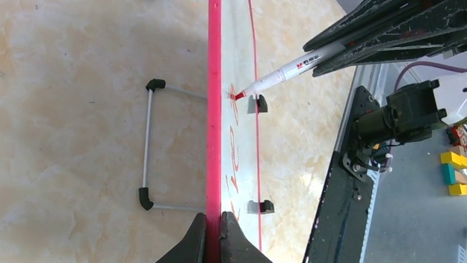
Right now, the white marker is 12.6 centimetres from the gripper tips.
